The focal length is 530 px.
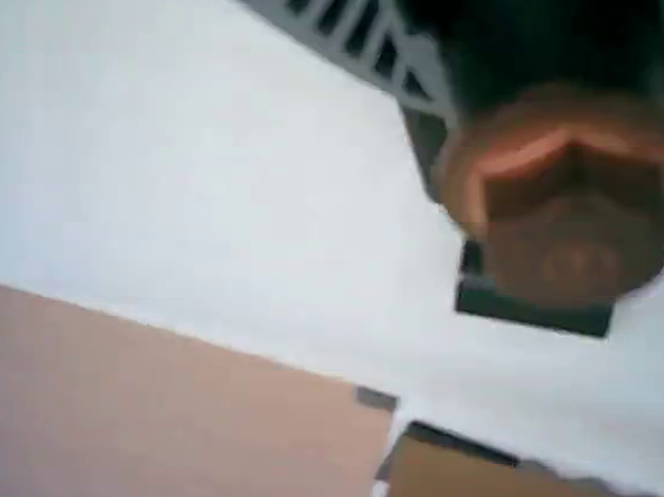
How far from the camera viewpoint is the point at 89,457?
0.21m

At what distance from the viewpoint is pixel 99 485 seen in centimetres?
20.1

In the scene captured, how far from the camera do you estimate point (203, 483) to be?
201 millimetres

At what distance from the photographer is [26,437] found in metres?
0.21

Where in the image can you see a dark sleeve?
(532, 310)

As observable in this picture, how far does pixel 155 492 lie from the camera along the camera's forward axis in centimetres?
19.9

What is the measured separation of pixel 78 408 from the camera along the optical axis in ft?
0.71
